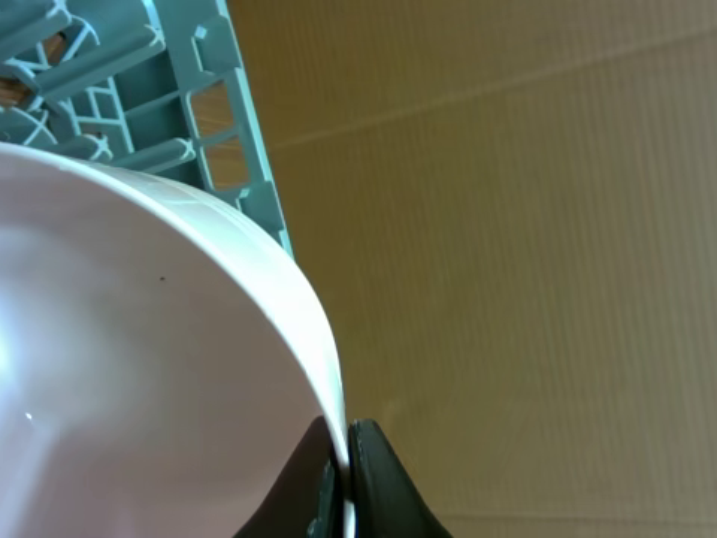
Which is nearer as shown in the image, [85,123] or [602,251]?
[85,123]

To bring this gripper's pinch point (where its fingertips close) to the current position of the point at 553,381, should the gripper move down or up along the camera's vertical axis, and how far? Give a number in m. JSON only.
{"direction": "down", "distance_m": 0.061}

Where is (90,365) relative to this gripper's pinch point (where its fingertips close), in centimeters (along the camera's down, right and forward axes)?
(-0.7, -7.3, 4.0)

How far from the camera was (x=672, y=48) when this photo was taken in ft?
1.16

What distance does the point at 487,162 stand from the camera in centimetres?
40.9

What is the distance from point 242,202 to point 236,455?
170mm

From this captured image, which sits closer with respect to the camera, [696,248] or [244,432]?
[244,432]

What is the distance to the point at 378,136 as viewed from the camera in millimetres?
437

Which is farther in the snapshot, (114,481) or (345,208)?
(345,208)

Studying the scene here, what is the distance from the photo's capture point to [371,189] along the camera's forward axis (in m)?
0.45

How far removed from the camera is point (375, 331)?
18.29 inches

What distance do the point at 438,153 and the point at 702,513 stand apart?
35.9 cm

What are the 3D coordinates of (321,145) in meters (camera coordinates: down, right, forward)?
(-0.116, -0.035, 0.457)

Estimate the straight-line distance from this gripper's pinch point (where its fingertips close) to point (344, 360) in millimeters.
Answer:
389

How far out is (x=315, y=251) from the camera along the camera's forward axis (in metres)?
0.47

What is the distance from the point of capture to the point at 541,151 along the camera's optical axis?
0.39 metres

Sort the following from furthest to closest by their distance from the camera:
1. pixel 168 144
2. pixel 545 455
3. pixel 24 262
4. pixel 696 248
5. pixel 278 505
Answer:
pixel 545 455, pixel 696 248, pixel 168 144, pixel 24 262, pixel 278 505

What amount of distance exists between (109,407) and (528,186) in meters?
0.35

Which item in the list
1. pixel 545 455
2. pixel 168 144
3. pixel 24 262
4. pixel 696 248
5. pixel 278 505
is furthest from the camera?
pixel 545 455

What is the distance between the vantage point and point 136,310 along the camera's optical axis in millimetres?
132

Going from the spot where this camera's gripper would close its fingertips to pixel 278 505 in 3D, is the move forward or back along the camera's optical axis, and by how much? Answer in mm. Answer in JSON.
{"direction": "back", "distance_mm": 34}

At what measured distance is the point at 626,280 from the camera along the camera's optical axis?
1.270 ft

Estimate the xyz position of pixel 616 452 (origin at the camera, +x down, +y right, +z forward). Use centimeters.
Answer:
(15.2, 21.3, 40.7)

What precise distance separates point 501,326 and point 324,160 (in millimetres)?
220

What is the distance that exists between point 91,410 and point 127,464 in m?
0.02

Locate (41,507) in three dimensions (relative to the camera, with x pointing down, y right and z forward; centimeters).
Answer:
(6.4, -8.5, 12.6)

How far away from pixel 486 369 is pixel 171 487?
1.125ft
